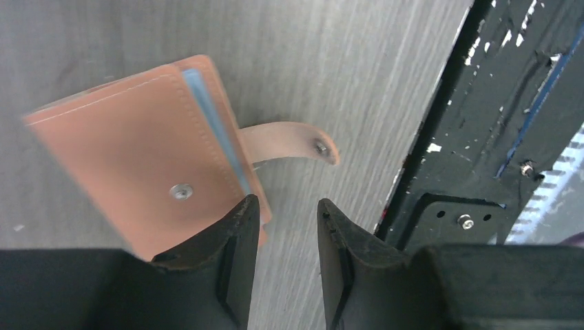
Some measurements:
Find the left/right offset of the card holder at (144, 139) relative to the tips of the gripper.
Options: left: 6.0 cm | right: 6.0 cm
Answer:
left: 6.0 cm
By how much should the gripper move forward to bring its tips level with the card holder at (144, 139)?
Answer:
0.7 cm.
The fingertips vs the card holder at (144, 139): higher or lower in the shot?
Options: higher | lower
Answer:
lower
